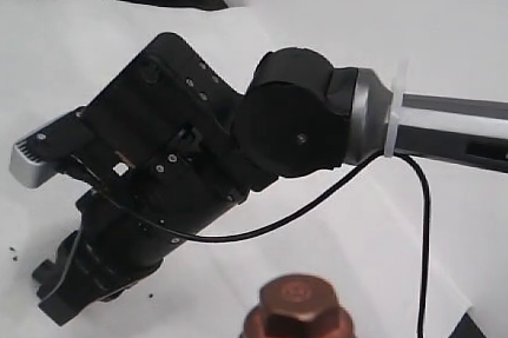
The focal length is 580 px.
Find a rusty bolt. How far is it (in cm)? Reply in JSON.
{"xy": [301, 326], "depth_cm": 9.6}
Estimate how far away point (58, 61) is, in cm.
61.6
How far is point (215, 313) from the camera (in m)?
0.55
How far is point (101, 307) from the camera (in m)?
0.48
